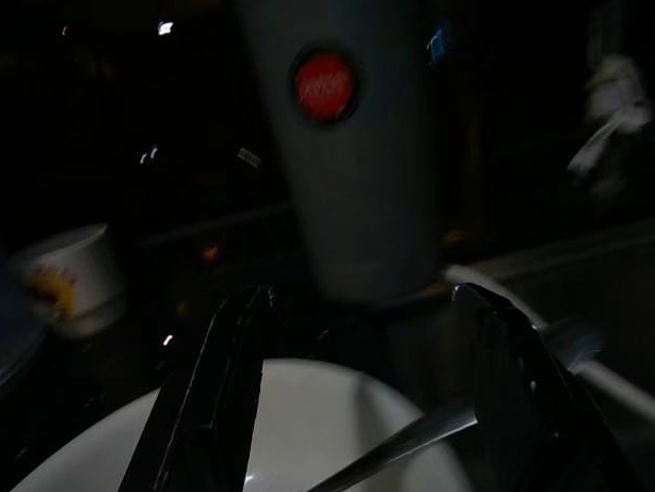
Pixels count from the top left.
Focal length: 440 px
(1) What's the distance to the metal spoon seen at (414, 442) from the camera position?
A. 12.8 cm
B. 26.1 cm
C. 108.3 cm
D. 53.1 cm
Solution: A. 12.8 cm
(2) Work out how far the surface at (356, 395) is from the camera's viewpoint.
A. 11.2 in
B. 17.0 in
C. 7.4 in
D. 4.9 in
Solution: C. 7.4 in
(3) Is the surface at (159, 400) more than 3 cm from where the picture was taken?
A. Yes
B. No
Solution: A. Yes
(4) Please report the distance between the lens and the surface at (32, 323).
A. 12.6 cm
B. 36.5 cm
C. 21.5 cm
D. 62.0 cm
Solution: B. 36.5 cm
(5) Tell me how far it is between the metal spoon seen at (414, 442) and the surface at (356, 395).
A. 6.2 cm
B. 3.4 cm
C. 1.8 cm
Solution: A. 6.2 cm
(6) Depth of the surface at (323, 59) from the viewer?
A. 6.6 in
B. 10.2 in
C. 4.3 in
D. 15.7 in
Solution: B. 10.2 in
